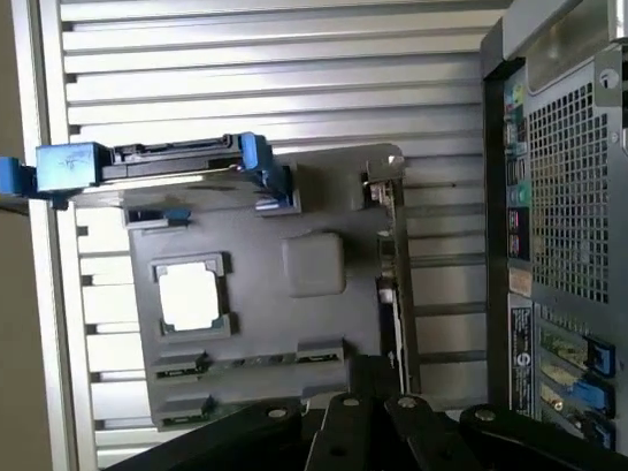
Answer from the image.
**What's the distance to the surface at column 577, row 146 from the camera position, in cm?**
23.5 cm

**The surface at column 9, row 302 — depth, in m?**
1.271 m

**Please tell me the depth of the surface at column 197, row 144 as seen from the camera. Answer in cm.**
20.7 cm

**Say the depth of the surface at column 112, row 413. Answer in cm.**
37.5 cm

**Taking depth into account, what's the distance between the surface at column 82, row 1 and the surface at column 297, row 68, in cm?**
18.1 cm

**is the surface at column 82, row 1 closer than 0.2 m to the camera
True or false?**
False

